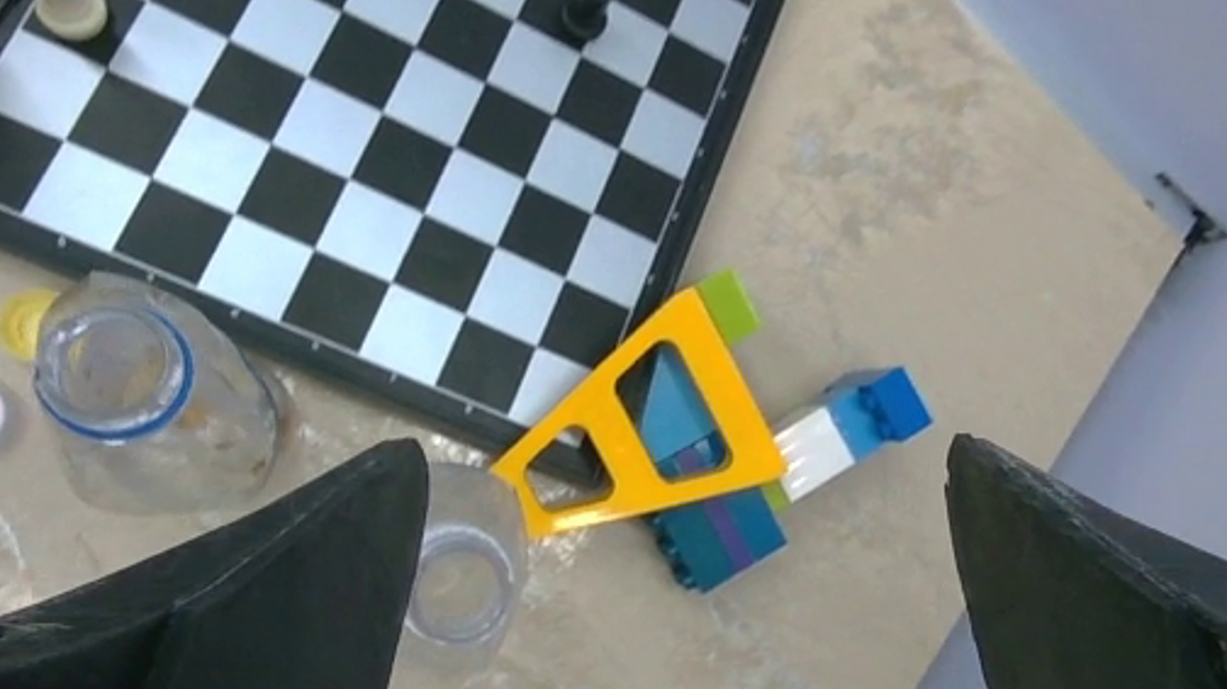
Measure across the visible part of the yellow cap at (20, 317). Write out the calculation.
True span ≈ 2.7 cm
Opposite edges: (7, 352), (31, 291)
Span in the image = √((31 - 7)² + (352 - 291)²) = 66 px
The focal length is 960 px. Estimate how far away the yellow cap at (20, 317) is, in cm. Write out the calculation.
Depth = focal length × true span / span in the image = 960 × 2.7 / 66 = 39.3 cm
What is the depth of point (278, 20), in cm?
42.7
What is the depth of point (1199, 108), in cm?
58.0
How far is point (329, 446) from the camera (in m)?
0.428
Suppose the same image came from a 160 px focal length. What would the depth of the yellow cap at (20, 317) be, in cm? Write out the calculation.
Depth = focal length × true span / span in the image = 160 × 2.7 / 66 = 6.5 cm
